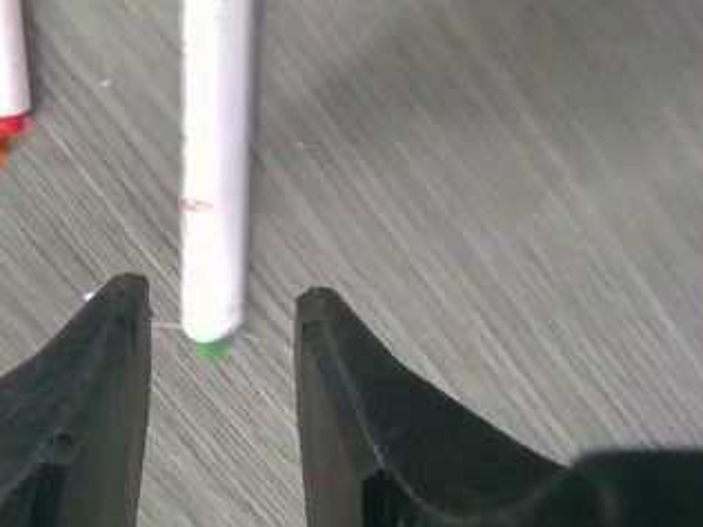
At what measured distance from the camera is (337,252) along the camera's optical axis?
20.1cm

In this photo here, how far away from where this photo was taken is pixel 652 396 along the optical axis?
20.5 centimetres

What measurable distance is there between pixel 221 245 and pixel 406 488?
0.127m

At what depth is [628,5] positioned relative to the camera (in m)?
0.163

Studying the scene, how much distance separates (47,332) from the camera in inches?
9.05

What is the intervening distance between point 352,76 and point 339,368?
8.6 centimetres

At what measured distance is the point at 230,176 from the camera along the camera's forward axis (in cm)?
18.7

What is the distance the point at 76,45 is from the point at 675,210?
0.387ft

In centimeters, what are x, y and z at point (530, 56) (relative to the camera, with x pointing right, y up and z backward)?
(3.1, 3.6, -17.0)

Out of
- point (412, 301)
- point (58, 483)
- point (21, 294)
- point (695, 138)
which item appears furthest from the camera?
point (21, 294)

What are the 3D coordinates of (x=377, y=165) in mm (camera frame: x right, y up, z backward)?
(5, 19, -188)

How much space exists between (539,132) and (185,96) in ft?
0.223

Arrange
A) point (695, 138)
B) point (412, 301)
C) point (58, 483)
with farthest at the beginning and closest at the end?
point (412, 301) → point (695, 138) → point (58, 483)

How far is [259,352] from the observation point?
0.220 meters

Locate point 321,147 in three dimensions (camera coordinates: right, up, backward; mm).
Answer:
(-6, 23, -188)

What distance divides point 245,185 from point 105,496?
10.3 centimetres

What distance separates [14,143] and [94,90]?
0.082 feet

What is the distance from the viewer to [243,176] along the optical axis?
0.625 ft

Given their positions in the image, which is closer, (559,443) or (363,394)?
(363,394)

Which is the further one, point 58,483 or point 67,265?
point 67,265

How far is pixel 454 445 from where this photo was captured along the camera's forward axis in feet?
0.282

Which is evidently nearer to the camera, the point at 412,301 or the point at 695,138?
the point at 695,138

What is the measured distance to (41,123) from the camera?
0.197 meters
